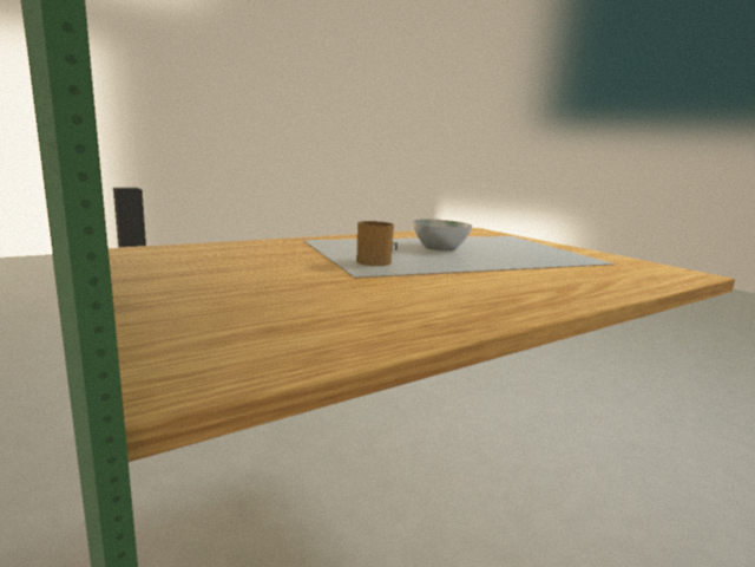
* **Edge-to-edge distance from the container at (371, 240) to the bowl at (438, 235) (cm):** 13.2 centimeters
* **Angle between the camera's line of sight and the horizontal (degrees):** 15°
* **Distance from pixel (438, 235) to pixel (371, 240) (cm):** 20.4 centimeters
